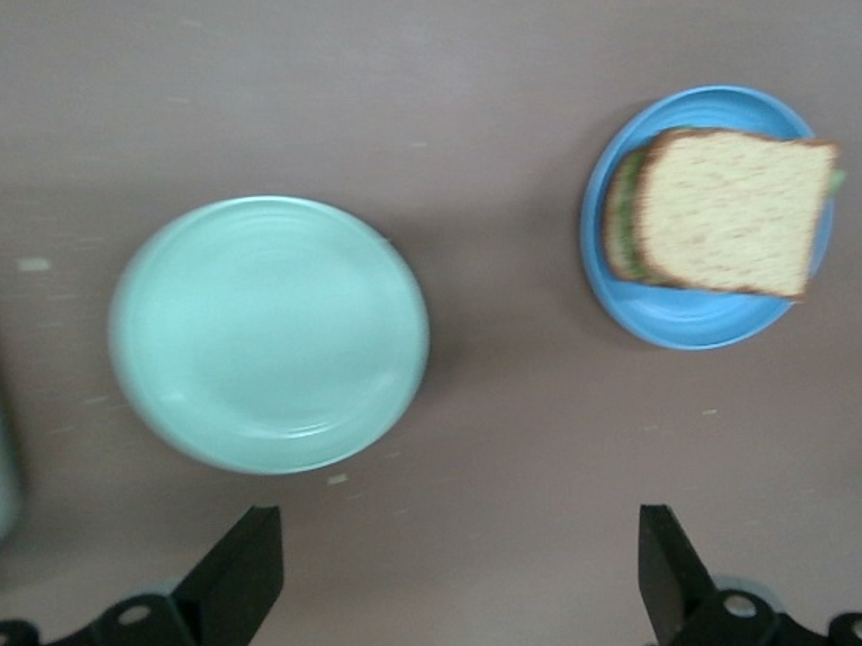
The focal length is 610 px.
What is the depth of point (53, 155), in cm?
38.4
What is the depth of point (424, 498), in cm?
49.2
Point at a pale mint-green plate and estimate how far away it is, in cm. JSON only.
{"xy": [271, 332], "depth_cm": 43.0}
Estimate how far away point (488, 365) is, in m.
0.477
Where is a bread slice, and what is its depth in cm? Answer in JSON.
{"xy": [726, 202], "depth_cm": 42.1}
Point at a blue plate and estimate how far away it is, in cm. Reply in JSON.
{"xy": [681, 319], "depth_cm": 48.6}
